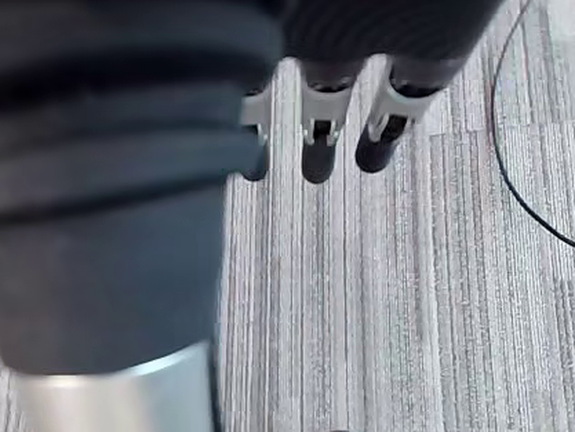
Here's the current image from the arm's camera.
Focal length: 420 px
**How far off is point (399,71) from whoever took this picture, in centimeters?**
It's roughly 9.5 cm from the lens.

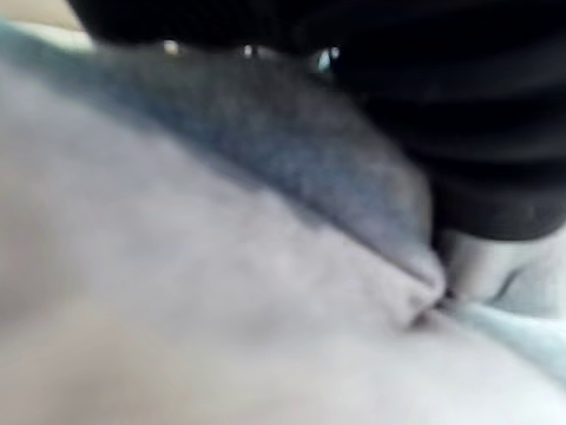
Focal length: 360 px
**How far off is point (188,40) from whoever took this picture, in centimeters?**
It's roughly 6.6 cm from the lens.

